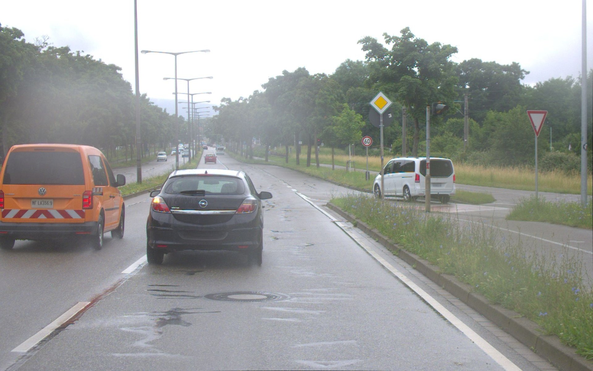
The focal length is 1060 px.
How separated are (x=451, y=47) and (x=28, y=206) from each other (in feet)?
129

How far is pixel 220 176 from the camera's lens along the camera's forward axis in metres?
14.9

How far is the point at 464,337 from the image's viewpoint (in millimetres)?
9611

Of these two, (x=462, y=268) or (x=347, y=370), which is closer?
(x=347, y=370)

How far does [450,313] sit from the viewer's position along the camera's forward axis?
11136mm

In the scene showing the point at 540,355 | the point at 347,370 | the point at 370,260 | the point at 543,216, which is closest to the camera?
the point at 347,370

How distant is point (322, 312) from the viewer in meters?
10.9

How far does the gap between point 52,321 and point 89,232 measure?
6610 mm

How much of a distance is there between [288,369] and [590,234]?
13.5 m

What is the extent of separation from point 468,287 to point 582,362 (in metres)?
4.71

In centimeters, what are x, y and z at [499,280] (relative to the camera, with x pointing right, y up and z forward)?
(225, -108, 1163)

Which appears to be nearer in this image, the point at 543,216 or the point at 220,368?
the point at 220,368

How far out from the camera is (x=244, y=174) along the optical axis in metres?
14.4

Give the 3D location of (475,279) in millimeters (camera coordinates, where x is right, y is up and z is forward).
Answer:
(2147, -1150, 12545)

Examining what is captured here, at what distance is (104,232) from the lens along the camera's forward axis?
16883mm

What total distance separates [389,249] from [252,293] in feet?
23.7

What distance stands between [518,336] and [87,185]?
8.96 metres

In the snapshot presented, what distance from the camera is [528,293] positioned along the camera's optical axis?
10587 mm

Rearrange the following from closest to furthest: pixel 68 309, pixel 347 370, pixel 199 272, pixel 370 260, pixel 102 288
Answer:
pixel 347 370 → pixel 68 309 → pixel 102 288 → pixel 199 272 → pixel 370 260

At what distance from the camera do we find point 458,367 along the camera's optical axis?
804cm

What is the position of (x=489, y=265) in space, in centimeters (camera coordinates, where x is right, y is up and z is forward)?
(235, -100, 1275)

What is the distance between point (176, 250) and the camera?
47.7 ft
